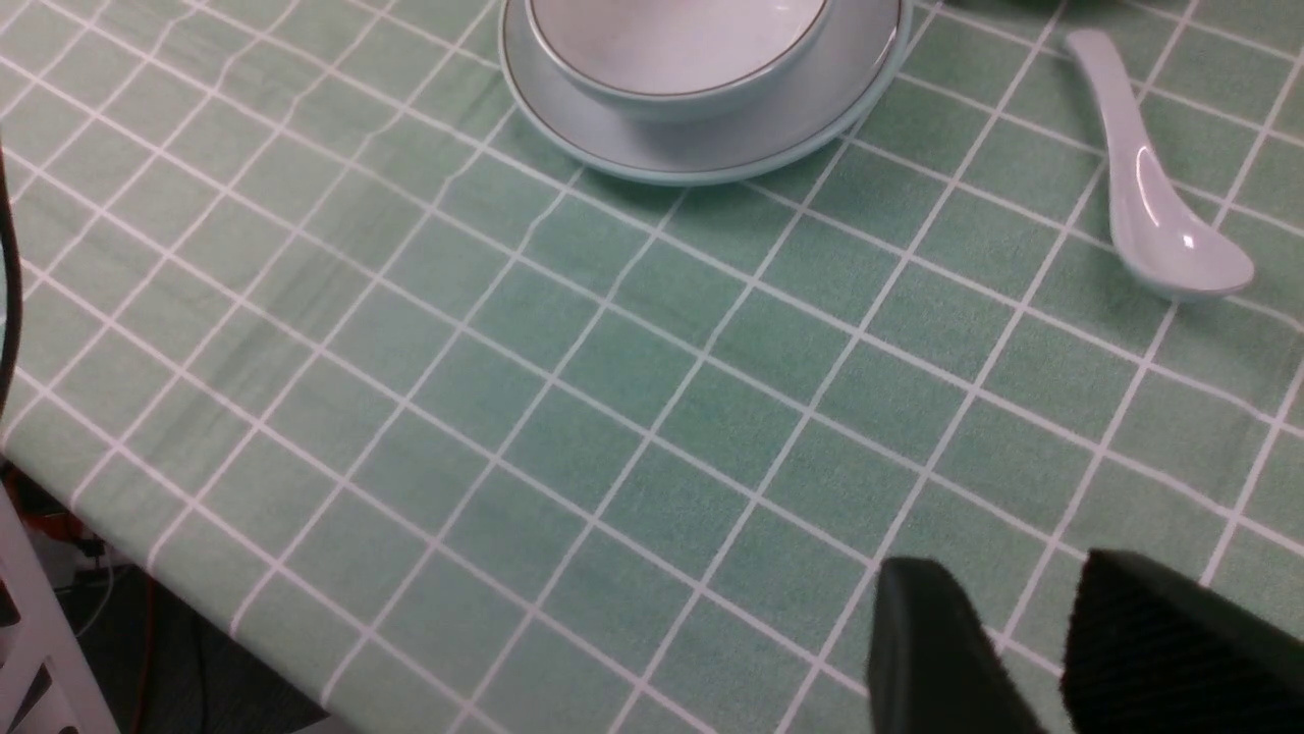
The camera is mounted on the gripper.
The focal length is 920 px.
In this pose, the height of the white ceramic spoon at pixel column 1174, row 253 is twenty-four millimetres.
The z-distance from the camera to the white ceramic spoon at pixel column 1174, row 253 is three hundred forty-five millimetres.
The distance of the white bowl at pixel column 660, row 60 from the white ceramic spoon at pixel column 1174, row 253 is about two hundred twenty-seven millimetres.
